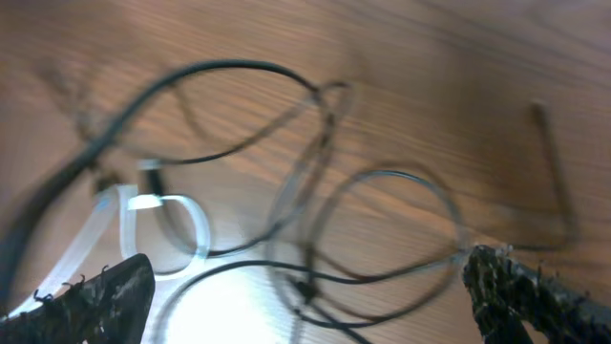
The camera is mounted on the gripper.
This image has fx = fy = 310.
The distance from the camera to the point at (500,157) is three hundred fourteen millimetres.
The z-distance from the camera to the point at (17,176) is three hundred twenty-nine millimetres.
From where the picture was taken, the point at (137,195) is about three hundred twenty-two millimetres away.
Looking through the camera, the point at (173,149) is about three hundred twenty-six millimetres away.
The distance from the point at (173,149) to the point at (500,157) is three hundred thirty-nine millimetres.
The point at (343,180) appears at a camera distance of three hundred seventeen millimetres.
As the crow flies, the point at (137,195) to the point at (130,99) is one hundred four millimetres.
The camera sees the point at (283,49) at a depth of three hundred thirty-four millimetres.
